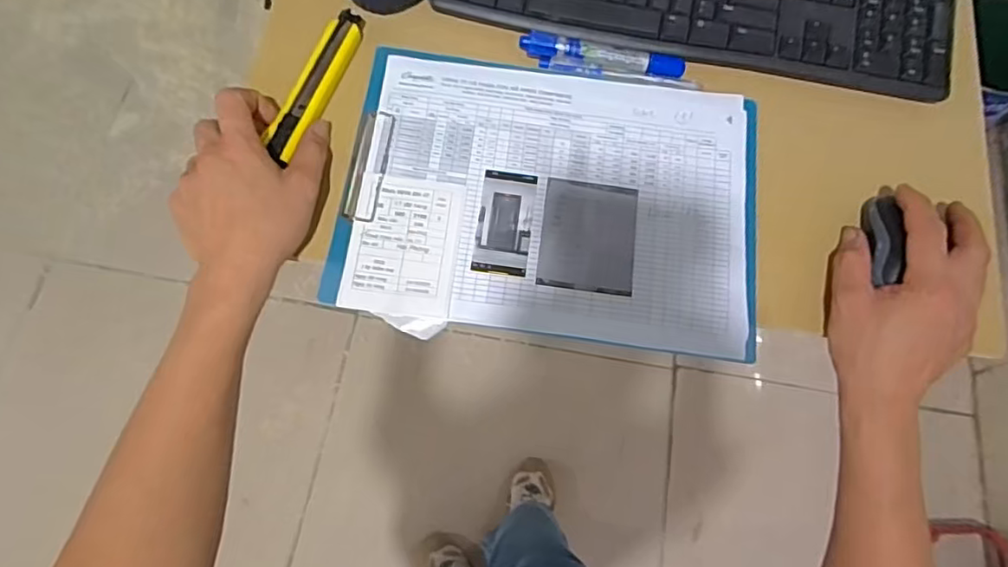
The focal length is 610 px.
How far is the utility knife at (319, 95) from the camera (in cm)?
49.0
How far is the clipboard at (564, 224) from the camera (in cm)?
47.3
